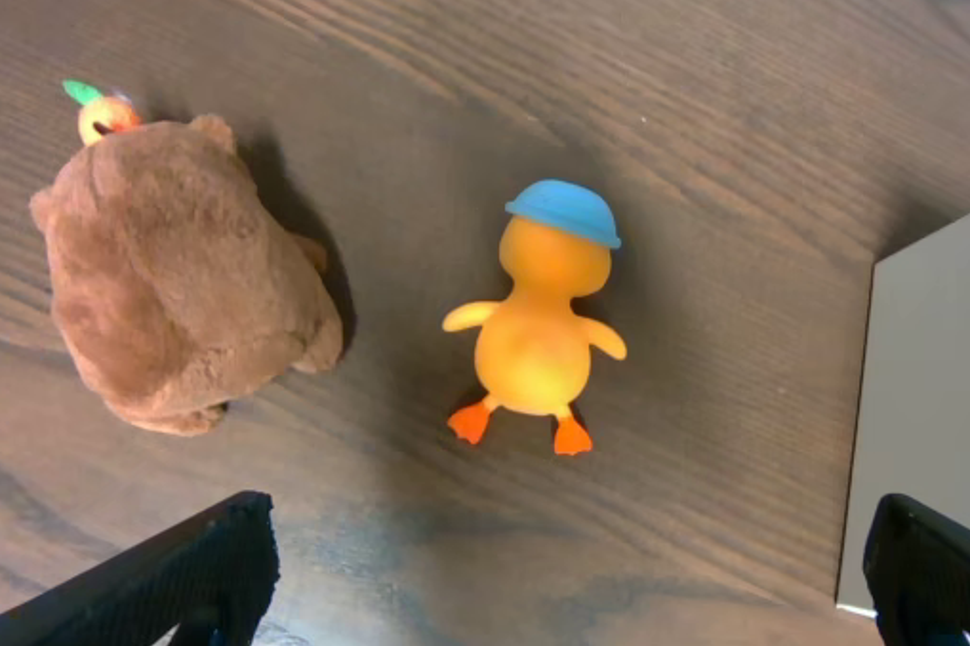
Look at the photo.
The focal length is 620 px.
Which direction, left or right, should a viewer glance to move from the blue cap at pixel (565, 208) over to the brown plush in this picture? Left
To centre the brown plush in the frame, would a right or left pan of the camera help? Left
